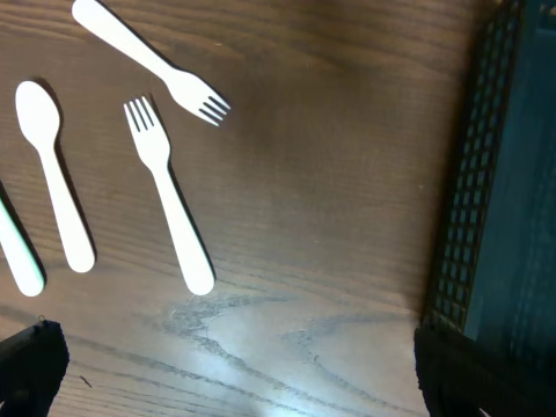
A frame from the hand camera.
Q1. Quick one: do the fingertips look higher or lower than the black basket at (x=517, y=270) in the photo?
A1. lower

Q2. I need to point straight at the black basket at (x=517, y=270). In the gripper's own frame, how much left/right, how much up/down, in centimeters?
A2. right: 21.0 centimeters and down: 9.1 centimeters

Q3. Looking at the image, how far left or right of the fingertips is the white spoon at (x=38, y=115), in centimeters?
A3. left: 16.3 centimeters

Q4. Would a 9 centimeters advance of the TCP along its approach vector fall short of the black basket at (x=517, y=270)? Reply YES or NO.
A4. YES

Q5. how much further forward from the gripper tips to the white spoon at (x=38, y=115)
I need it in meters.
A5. about 0.242 meters

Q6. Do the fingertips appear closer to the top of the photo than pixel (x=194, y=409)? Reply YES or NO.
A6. YES

